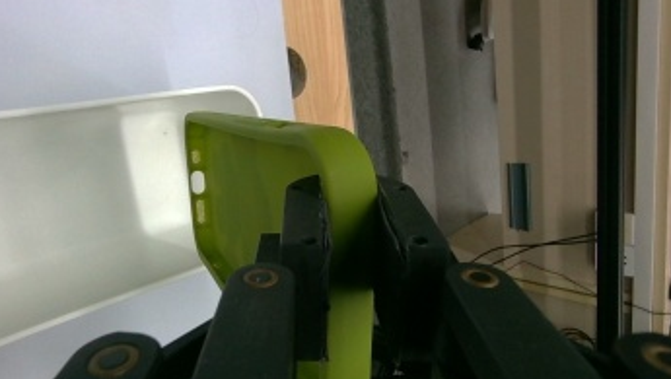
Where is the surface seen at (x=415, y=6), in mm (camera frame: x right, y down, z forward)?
(290, -671, 1558)

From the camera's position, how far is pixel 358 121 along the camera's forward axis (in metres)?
1.385

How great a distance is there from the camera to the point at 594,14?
1.111 m

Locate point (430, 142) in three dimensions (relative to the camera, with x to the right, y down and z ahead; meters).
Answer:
(0.370, -0.183, 1.676)

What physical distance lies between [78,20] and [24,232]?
13.6 cm

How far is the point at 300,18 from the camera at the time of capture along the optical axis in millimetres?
406

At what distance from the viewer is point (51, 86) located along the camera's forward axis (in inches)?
9.73

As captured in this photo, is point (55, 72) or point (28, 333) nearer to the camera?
point (28, 333)

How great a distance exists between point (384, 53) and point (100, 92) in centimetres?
129.4

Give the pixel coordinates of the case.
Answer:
(251, 179)

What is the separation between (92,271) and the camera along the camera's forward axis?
0.887 ft

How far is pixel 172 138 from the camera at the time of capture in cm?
30.3

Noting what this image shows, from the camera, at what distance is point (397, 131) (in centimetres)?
153.1

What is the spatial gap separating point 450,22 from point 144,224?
1.702 meters

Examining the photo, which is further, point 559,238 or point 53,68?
point 559,238

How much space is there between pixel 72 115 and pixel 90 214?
65mm

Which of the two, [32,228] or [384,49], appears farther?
[384,49]

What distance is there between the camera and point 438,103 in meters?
1.695
